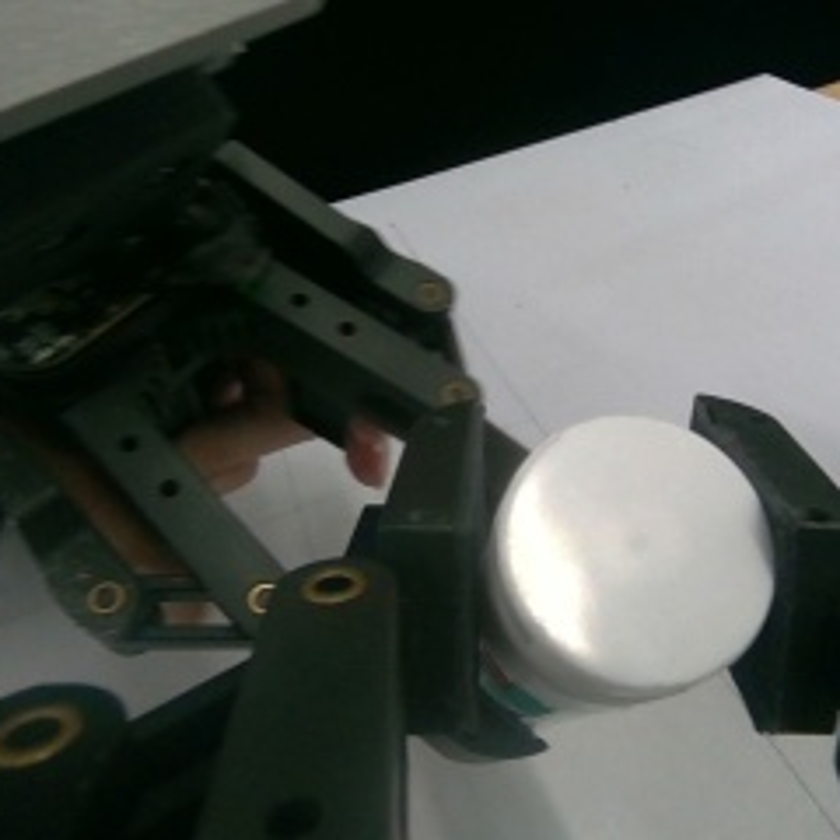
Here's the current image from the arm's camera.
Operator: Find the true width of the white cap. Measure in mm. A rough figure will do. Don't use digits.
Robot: Twenty-nine millimetres.
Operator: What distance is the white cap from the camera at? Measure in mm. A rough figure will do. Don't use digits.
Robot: Seventy-seven millimetres.
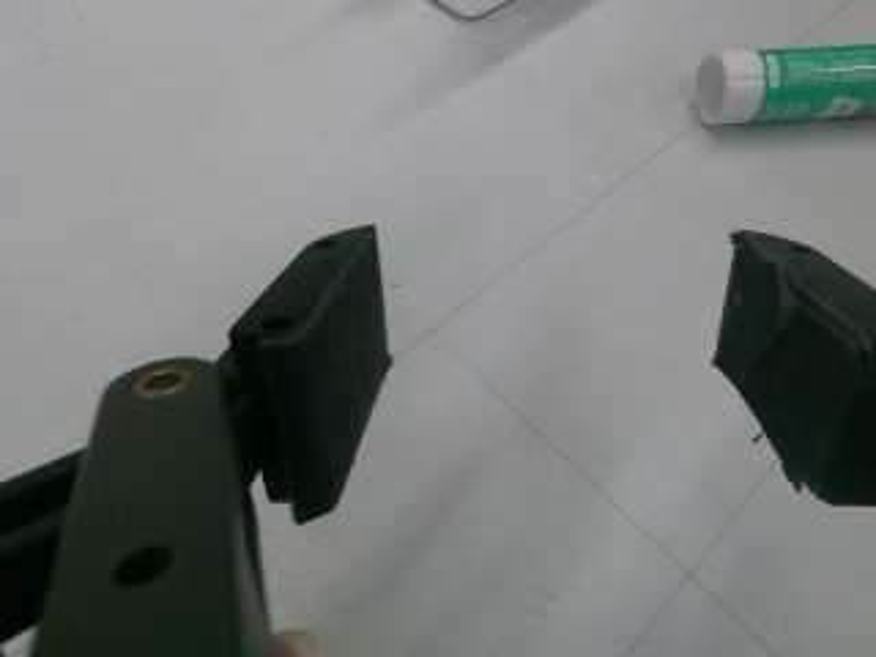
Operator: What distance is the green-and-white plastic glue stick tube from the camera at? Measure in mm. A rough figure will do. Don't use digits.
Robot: Two hundred seven millimetres.
